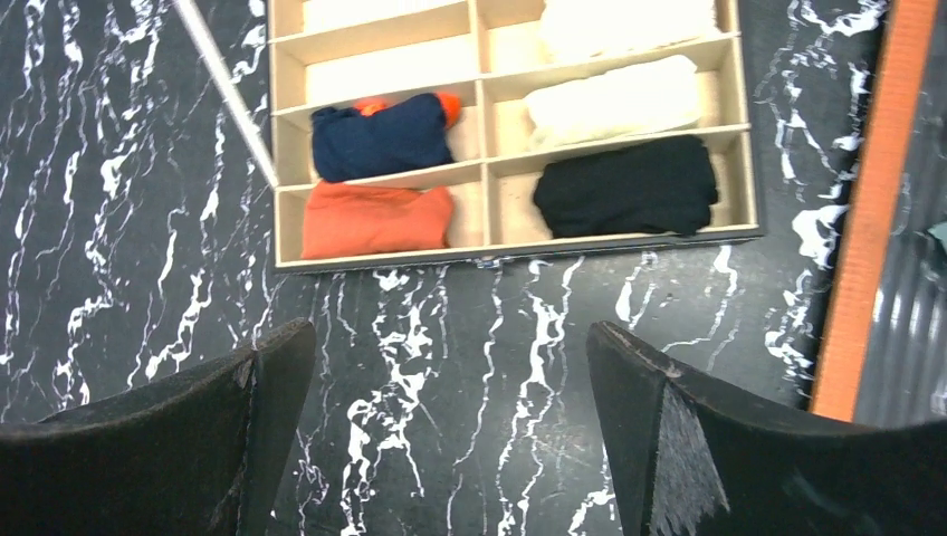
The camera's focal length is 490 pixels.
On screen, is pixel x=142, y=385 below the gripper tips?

Yes.

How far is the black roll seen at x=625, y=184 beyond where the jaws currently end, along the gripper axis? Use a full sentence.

Ignoring sideways offset, the black roll seen at x=625, y=184 is ahead of the fingertips along the tool axis by 14.5 cm.

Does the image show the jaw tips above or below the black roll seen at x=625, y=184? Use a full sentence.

In the image, the jaw tips are below the black roll seen at x=625, y=184.

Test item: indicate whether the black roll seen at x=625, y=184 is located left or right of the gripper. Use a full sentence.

The black roll seen at x=625, y=184 lies to the gripper's right.

